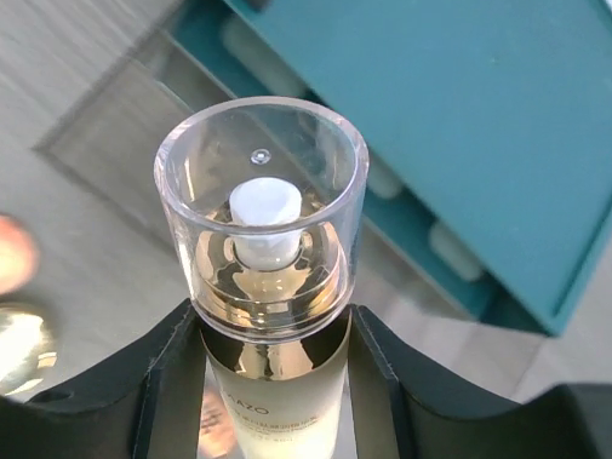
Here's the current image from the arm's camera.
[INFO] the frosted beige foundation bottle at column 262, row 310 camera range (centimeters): 10.4
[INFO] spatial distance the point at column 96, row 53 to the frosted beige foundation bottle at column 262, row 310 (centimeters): 33.5
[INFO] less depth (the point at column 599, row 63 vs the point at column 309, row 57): point at column 309, row 57
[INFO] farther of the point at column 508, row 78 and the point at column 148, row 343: point at column 508, row 78
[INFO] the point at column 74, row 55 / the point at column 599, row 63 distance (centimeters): 39.5
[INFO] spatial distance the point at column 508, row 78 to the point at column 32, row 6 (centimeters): 34.2
